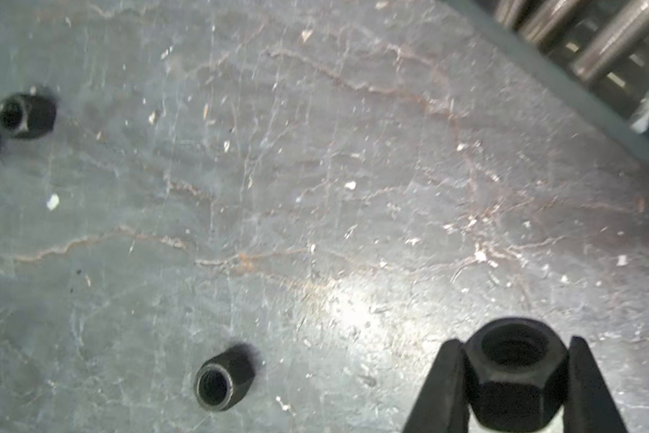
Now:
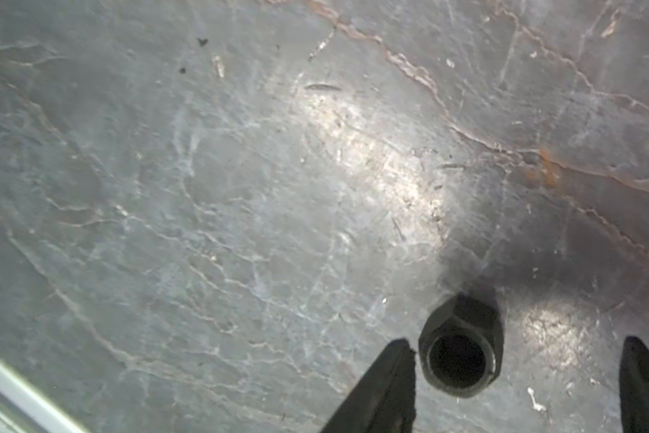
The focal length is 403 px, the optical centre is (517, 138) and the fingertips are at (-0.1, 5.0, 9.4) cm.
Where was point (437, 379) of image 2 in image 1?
[206, 405]
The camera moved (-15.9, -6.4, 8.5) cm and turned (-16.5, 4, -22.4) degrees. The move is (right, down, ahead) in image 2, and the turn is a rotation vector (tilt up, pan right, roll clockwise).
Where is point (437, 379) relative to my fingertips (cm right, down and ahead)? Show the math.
Same point in image 1: (206, 405)
Lens distortion: small
Corrected for the turn = (206, 405) rotated by (16.5, -4, 22.4) degrees = (136, 143)
Shift in x = 136 - 437 = -301 px
Pixels from centre = 136 - 517 = -381 px
Depth = (focal length · move right - pixels from centre · move ahead) / shift = (403 · (-15.9) - (-381) · 8.5) / (-301) = (-6407.7 - (-3238.5)) / (-301) = -3169.2 / (-301) = 10.5 cm
Right of the camera ≈ -2.1 cm
Down from the camera ≈ 5.9 cm
From the fingertips = (right, down, depth) - fingertips = (-2.1, 5.9, 10.5) - (-0.1, 5.0, 9.4) = (-2.0, 0.9, 1.1) cm
Would closing now pinch that exact spot? maybe
